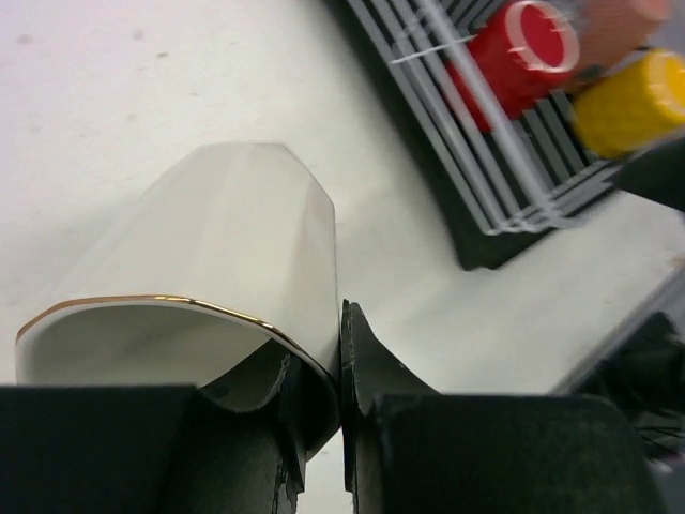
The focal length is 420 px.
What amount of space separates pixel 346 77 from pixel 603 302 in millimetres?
425

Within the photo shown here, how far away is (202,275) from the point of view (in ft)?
0.306

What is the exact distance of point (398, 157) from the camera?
0.471 m

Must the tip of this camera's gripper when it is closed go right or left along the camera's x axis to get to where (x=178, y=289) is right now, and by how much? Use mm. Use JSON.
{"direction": "left", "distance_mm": 29}

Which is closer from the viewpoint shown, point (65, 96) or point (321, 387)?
point (321, 387)

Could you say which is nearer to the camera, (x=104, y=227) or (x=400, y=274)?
(x=104, y=227)

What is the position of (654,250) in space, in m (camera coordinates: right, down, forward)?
(0.438, -0.015, 0.591)

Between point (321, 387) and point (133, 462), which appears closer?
point (133, 462)

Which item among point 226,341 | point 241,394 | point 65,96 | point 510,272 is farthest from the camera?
point 510,272

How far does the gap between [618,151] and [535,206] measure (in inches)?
6.21

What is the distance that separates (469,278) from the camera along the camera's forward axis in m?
0.467

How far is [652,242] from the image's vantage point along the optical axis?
0.594 meters

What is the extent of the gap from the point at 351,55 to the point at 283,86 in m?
0.098

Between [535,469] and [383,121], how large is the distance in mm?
478

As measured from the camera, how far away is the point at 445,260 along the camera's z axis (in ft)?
1.512

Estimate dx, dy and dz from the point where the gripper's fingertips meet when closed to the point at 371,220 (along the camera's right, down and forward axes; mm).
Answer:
(32, -67, 293)

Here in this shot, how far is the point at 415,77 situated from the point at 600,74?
0.208 m

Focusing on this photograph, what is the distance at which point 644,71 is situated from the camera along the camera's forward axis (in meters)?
0.402

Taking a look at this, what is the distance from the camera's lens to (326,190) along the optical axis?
1.413 feet

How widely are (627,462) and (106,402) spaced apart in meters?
0.042

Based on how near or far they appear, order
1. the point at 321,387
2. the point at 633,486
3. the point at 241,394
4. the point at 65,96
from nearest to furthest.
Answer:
the point at 633,486
the point at 241,394
the point at 321,387
the point at 65,96

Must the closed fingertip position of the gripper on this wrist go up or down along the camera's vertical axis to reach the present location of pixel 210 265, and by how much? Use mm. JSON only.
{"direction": "up", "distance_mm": 23}

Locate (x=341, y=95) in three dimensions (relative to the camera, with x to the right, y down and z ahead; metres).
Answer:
(-0.008, -0.183, 0.464)

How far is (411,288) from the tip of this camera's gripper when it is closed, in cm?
29.9

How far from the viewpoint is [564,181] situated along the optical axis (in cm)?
46.6

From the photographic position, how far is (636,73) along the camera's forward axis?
40.9cm

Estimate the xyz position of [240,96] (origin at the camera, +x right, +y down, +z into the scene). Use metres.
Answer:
(-0.111, -0.166, 0.422)
